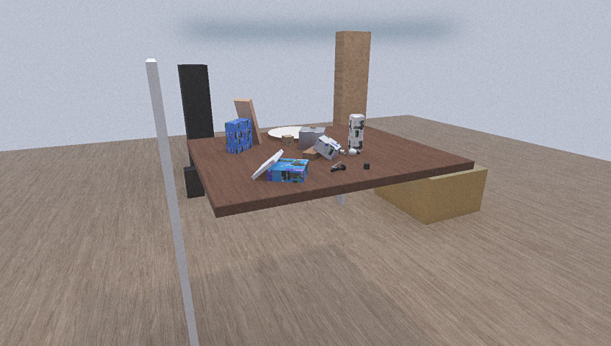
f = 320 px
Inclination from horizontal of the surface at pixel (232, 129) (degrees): 90
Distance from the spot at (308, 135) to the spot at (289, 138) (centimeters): 10.4
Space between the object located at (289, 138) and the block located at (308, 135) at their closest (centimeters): 2.9
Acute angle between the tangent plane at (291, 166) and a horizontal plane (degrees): 0
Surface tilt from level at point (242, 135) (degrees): 90
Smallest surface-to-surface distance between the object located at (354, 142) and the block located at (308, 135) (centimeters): 9.0
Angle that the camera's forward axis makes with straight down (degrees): 70
